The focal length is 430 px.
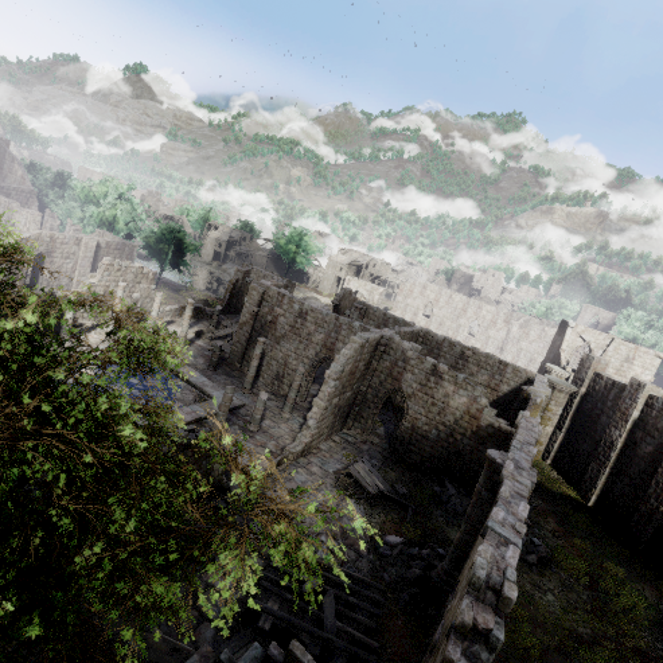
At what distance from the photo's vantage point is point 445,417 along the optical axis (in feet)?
86.3

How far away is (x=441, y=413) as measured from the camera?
26.4 metres

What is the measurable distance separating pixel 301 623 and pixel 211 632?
105 inches

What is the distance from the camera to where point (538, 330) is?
67.1 metres

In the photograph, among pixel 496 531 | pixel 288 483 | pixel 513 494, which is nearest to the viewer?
pixel 496 531

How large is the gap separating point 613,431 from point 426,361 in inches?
509

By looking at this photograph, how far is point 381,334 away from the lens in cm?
2748

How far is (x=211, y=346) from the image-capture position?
117 feet

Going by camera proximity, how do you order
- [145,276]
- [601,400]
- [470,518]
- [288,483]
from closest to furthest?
[470,518], [288,483], [601,400], [145,276]

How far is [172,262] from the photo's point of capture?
53.8m

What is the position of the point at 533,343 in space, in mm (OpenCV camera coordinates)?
(30625, 1758, 67597)

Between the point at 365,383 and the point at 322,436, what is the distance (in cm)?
464

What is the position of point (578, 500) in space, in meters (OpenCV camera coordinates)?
(15.59, 10.68, 28.73)

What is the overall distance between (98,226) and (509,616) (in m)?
55.4

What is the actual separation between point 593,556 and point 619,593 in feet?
8.04

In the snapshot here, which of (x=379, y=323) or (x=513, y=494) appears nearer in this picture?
(x=513, y=494)

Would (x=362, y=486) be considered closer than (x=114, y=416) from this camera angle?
No

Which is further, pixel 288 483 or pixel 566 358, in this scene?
pixel 566 358

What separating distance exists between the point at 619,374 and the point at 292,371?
2781 cm

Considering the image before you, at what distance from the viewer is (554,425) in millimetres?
33252

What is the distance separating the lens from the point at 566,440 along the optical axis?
32769mm

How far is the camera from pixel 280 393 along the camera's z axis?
104 feet

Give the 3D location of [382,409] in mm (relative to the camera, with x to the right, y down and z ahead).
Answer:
(4016, 6210, 35104)
